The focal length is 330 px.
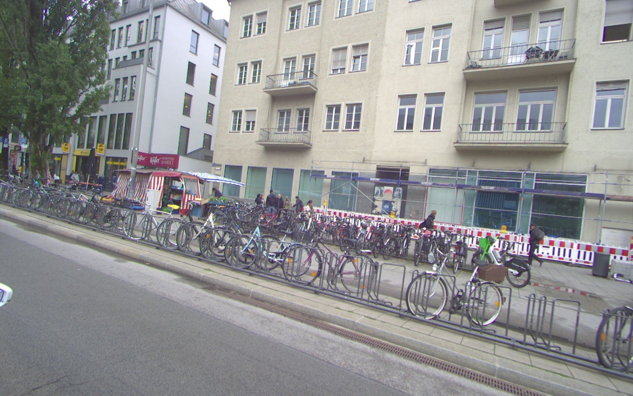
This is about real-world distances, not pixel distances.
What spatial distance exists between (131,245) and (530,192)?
16971mm

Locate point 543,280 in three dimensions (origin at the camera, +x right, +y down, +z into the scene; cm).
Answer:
(677, 213, 979)

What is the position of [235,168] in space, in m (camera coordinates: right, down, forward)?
(-6.99, -3.12, 27.69)

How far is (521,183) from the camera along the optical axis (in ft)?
54.7

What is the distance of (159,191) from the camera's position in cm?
1591

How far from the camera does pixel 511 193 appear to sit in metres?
17.0

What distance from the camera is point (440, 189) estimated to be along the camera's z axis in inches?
769

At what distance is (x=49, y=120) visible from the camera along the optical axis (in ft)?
70.9

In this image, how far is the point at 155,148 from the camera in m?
33.4

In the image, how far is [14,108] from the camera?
20.8m

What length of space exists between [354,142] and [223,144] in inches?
488

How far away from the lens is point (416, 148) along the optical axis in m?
19.7

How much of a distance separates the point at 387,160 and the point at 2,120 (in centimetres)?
2669

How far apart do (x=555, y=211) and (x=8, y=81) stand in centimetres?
3624

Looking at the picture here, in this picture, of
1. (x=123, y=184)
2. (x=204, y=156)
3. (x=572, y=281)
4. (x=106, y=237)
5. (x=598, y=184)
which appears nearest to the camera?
(x=106, y=237)

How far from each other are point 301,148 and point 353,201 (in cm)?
585

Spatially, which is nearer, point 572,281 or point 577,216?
point 572,281

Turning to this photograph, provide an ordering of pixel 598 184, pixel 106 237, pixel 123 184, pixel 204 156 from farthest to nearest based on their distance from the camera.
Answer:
1. pixel 204 156
2. pixel 123 184
3. pixel 598 184
4. pixel 106 237

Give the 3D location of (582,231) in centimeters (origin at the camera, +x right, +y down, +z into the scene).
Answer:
(1242, 112, 1528)

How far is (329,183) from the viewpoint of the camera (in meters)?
22.6

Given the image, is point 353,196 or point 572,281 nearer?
point 572,281

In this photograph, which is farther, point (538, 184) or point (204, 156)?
point (204, 156)

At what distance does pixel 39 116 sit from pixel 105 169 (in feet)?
43.8
